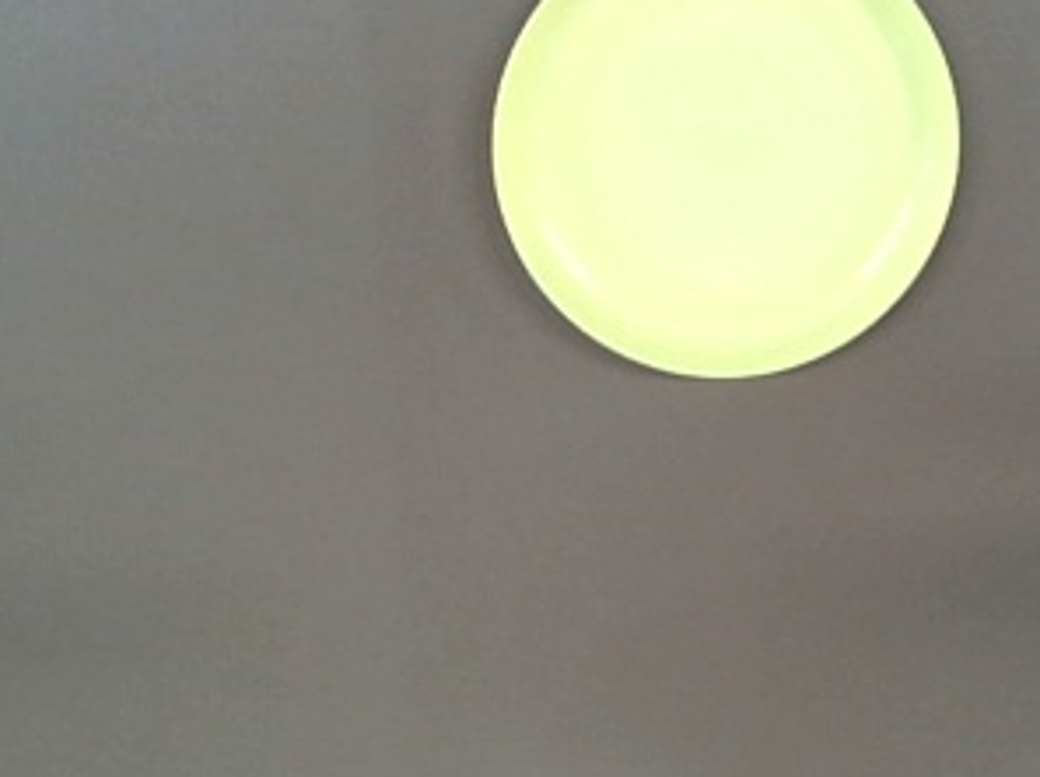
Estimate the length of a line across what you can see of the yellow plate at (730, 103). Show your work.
True span: about 18.3 cm
Opposite edges: (495, 143), (957, 143)
Span in pixels = 957 - 495 = 462 px
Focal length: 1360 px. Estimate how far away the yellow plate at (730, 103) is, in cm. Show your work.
Distance from the camera = focal length * true span / span in pixels = 1360 * 18.3 / 462 = 53.9 cm
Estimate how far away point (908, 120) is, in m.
0.54
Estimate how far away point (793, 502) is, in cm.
58.0
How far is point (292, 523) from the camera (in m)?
0.58
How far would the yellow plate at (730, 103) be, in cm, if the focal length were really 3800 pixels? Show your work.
Distance from the camera = focal length * true span / span in pixels = 3800 * 18.3 / 462 = 150.5 cm
